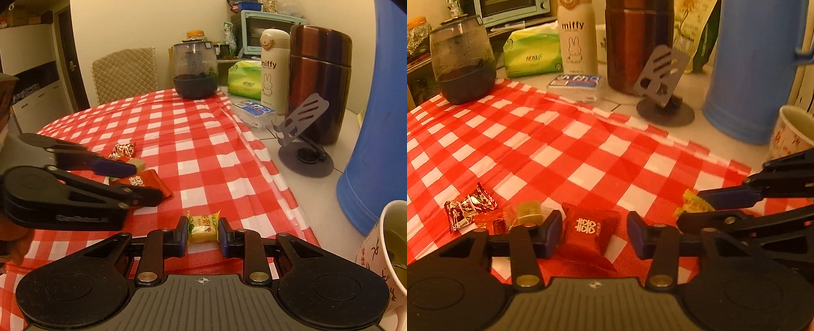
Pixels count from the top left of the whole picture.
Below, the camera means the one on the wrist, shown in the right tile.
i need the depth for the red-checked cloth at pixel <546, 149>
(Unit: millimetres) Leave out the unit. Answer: 253
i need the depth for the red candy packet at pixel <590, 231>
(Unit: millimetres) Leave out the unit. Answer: 152
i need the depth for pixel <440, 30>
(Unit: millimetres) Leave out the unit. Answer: 262
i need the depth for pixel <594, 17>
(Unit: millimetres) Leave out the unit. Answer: 346
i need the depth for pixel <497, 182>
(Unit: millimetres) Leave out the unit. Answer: 215
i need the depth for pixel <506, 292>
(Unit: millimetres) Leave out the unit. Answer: 53
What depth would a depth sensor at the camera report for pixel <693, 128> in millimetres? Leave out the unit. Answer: 298
